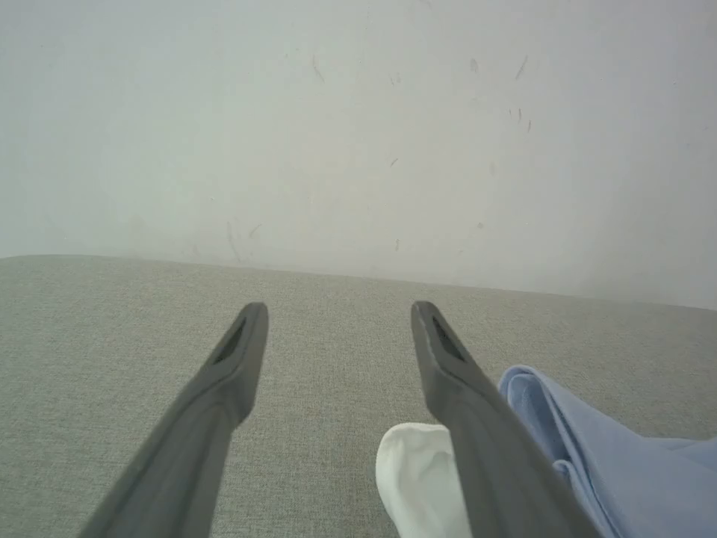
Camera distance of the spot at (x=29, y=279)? 38.2 centimetres
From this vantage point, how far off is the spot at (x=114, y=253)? 60.4 centimetres
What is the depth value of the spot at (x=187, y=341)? 31.1 centimetres
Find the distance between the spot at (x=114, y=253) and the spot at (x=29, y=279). 23.1 centimetres
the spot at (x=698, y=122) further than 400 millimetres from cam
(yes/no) yes
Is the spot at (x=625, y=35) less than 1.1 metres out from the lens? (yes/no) yes
